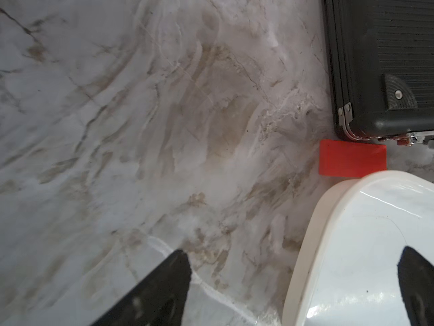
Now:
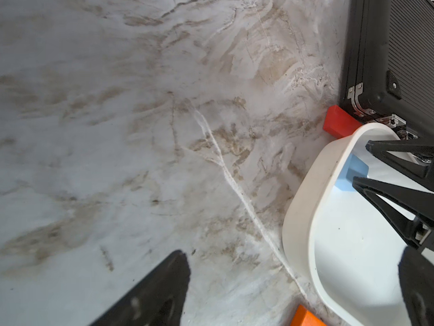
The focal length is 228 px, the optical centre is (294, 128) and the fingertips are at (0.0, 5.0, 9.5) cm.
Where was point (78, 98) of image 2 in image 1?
[28, 287]
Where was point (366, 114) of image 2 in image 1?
[371, 139]
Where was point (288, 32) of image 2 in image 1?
[235, 70]
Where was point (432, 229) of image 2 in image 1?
out of view
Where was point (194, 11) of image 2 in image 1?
[108, 121]
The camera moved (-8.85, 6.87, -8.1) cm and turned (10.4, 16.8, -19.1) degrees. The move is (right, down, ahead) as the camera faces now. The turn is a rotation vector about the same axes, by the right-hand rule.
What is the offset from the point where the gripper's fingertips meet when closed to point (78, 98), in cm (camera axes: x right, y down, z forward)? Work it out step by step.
In image 1: (28, 287)
Lens distortion: small
Corrected for the turn = (28, 287) rotated by (-10.4, -16.8, 19.1) degrees = (-434, 300)
Disparity in x = -434 − 78 = -512 px
Pixels from centre = -434 − 294 = -728 px
Depth = (focal length × move right − pixels from centre × move ahead) / disparity = (228 × (-8.85) − (-728) × (-8.1)) / (-512) = (-2017.8 − 5896.8) / (-512) = -7914.6 / (-512) = 15.5 cm
Right of the camera = (x − centre x) × depth / focal length = (78 − 294) × 15.5 / 228 = -14.7 cm
Down from the camera = (y − centre y) × depth / focal length = (98 − 128) × 15.5 / 228 = -2.0 cm
From the fingertips = (right, down, depth) − fingertips = (-14.7, -2.0, 15.5) − (0.0, 5.0, 9.5) = (-14.7, -7.0, 6.0) cm
Is that point where the fingertips would close? no
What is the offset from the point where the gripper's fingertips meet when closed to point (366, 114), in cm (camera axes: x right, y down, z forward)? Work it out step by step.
In image 1: (371, 139)
Lens distortion: small
Corrected for the turn = (371, 139) rotated by (-10.4, -16.8, 19.1) degrees = (289, 193)
Disparity in y = 193 − 114 = 79 px
Pixels from centre = 193 − 128 = 65 px
Depth = (focal length × move down − pixels from centre × move ahead) / disparity = (228 × 6.87 − 65 × (-8.1)) / 79 = (1566.36 − (-526.5)) / 79 = 2092.86 / 79 = 26.5 cm
Right of the camera = (x − centre x) × depth / focal length = (366 − 294) × 26.5 / 228 = 8.4 cm
Down from the camera = (y − centre y) × depth / focal length = (114 − 128) × 26.5 / 228 = -1.6 cm
From the fingertips = (right, down, depth) − fingertips = (8.4, -1.6, 26.5) − (0.0, 5.0, 9.5) = (8.4, -6.6, 17.0) cm
Is that point where the fingertips would close? no
